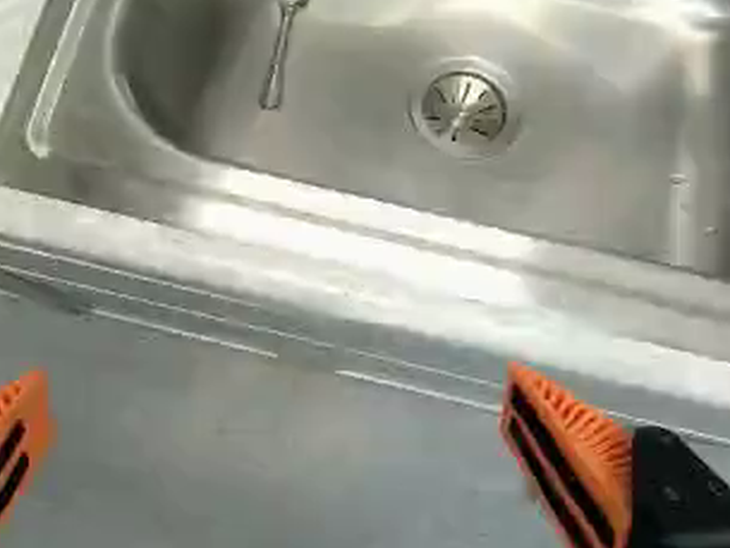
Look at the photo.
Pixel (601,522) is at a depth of 13.8cm.
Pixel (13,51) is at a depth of 30.7cm.
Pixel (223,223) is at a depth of 30.6cm.
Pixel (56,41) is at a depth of 31.2cm.
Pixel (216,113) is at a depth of 53.2cm.
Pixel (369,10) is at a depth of 58.9cm.
